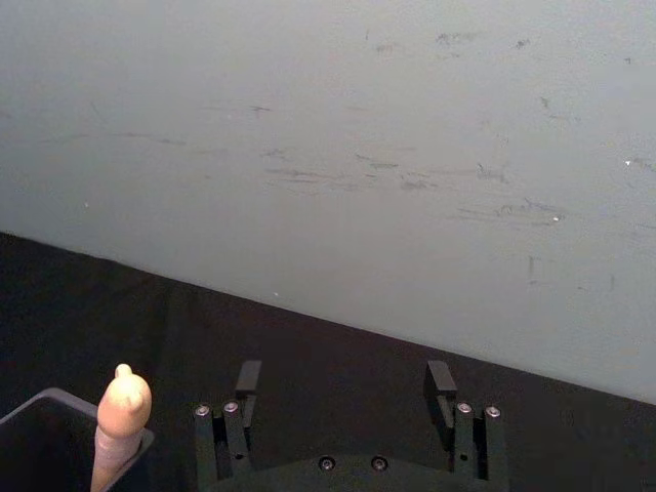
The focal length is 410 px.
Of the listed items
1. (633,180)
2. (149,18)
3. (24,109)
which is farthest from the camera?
(24,109)

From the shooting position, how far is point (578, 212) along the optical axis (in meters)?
0.324

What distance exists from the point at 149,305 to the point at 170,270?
77mm

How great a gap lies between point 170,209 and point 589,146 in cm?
42.9

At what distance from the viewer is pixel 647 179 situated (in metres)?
0.299

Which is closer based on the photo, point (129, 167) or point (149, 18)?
point (149, 18)

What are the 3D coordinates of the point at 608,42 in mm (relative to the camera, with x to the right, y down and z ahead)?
(194, -141, 276)

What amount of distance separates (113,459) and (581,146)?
0.351m

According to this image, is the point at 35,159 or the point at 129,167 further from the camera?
the point at 35,159

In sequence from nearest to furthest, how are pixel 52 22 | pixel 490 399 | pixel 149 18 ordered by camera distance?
pixel 490 399, pixel 149 18, pixel 52 22

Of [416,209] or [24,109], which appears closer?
[416,209]

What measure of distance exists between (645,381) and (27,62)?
0.739 metres

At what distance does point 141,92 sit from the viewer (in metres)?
0.435

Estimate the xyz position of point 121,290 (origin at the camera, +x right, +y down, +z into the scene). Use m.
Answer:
(-0.246, 0.053, 0.483)

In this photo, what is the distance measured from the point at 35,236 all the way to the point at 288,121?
0.477m

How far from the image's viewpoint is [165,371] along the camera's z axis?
373 millimetres

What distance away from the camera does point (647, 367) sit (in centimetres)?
35.1

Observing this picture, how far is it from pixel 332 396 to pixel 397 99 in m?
0.263

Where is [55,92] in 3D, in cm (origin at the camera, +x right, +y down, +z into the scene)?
(-32.6, -18.6, 48.2)

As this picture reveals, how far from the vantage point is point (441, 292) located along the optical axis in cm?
39.5

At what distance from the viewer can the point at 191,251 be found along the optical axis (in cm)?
49.9

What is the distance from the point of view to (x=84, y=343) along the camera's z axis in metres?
0.399

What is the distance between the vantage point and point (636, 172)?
30.0cm
